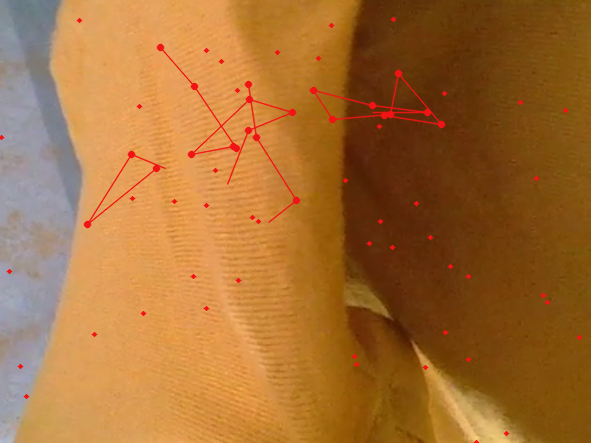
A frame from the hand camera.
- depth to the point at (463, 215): 4.0 in
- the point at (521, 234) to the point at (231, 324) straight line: 1.8 in
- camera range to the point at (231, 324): 3.1 in
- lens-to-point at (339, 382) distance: 3.0 in
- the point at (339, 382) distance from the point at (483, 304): 1.4 in
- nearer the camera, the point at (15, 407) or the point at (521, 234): The point at (521, 234)
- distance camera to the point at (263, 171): 3.0 in
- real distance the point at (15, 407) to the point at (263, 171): 22.1 in
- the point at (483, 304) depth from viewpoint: 4.0 in
